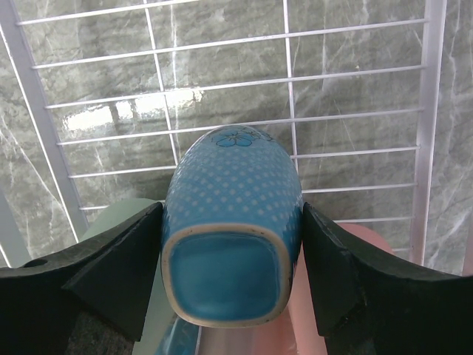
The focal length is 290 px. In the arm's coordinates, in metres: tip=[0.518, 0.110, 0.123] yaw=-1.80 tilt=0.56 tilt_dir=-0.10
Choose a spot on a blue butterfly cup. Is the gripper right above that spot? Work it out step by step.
Blue butterfly cup: pixel (233, 206)
Spot straight below the gripper: (231, 212)
Error right in the image ~ 0.005 m
Error up in the image ~ 0.018 m
Image right, in the arm's axes = (cos(yaw), sin(yaw)) = (cos(-1.80), sin(-1.80)) = (-0.227, -0.974)
Image up, in the arm's axes = (-sin(yaw), cos(yaw)) = (0.974, -0.227)
Move = error right * image right + error up * image up = 0.005 * (-0.227, -0.974) + 0.018 * (0.974, -0.227) = (0.016, -0.009) m
Goal = tip + move = (0.518, 0.110) + (0.016, -0.009) = (0.534, 0.101) m
Length of the move = sqrt(0.016**2 + (-0.009)**2) = 0.018 m
Lined up (within 0.02 m)? 0.018 < 0.02, so yes
